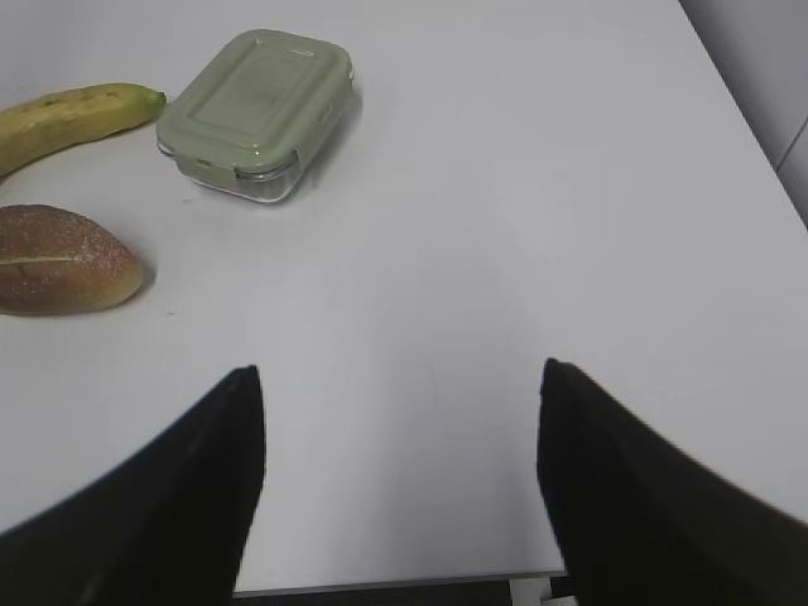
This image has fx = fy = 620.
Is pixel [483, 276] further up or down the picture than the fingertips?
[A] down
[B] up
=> [B] up
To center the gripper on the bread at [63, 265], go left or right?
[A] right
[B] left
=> [B] left
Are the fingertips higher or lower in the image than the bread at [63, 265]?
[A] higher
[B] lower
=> [B] lower
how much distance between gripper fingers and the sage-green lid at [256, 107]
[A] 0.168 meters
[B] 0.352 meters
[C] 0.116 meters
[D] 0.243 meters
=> [B] 0.352 meters
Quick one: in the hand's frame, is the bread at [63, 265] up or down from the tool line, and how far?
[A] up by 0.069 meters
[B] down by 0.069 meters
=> [B] down by 0.069 meters
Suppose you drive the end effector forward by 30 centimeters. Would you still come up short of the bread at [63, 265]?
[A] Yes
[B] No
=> [B] No
